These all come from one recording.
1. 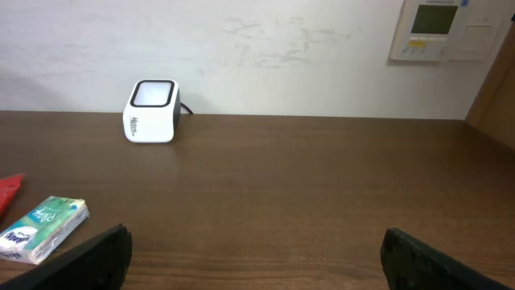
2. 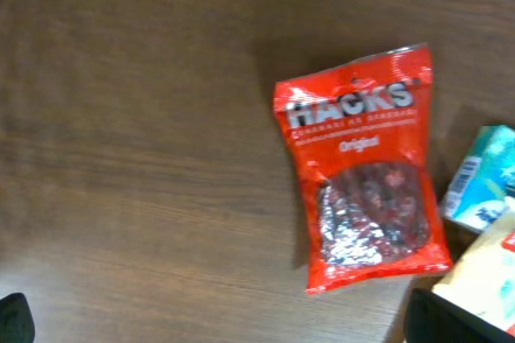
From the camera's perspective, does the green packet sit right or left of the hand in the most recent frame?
right

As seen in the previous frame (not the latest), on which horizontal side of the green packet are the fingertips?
right

